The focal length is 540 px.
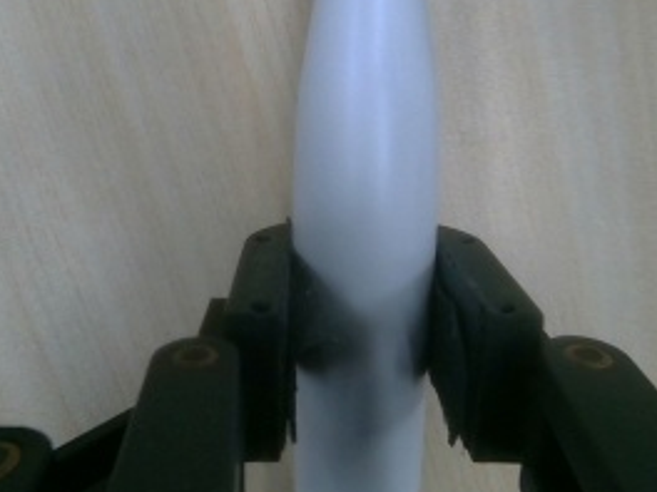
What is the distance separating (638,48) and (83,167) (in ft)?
0.390

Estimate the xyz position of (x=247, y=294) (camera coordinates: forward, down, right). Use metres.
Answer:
(0.076, 0.007, -0.011)

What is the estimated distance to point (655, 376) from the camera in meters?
0.137

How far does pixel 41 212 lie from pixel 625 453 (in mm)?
112

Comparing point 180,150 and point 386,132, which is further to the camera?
point 180,150

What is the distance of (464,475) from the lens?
142 millimetres

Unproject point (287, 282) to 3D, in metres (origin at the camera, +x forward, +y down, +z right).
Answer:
(0.081, 0.005, -0.006)

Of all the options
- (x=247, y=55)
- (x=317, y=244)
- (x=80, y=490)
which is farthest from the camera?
(x=247, y=55)

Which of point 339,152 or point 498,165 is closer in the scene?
point 339,152

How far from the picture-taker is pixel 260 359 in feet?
0.237

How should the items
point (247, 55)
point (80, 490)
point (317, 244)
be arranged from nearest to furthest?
point (80, 490), point (317, 244), point (247, 55)

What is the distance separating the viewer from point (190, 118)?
0.110 meters

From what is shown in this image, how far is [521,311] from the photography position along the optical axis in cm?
7.3

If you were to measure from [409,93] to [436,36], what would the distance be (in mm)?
39

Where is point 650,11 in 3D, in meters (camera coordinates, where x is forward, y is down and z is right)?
(0.111, -0.048, 0.066)

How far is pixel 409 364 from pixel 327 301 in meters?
0.017

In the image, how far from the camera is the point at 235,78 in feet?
0.357

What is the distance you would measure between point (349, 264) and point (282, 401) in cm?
2.3

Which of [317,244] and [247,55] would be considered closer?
[317,244]

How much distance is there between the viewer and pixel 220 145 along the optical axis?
0.112 m

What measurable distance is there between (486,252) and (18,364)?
0.107 metres

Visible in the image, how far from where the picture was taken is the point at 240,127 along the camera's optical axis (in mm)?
112

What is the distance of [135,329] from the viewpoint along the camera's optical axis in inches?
4.85
